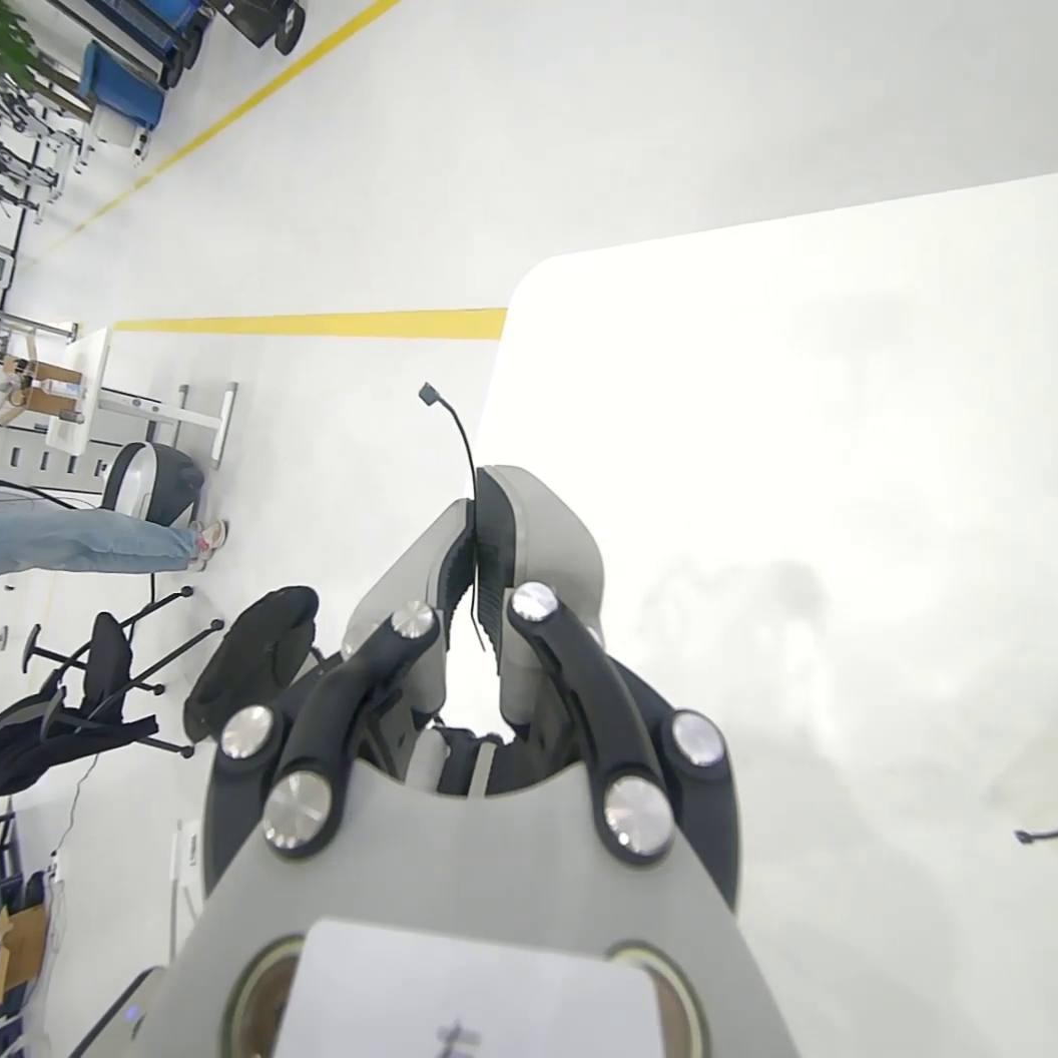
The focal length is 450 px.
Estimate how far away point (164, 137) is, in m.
3.95
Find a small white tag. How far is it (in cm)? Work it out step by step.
Pixel: (374, 990)
Opposite edges: (293, 988), (652, 988)
Size in pixels = 652 - 293 = 359 px
True size: about 3.5 cm
Distance = focal length * true size / size in pixels = 450 * 3.5 / 359 = 4.4 cm
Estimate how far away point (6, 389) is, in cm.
194.1
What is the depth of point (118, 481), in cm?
246.2
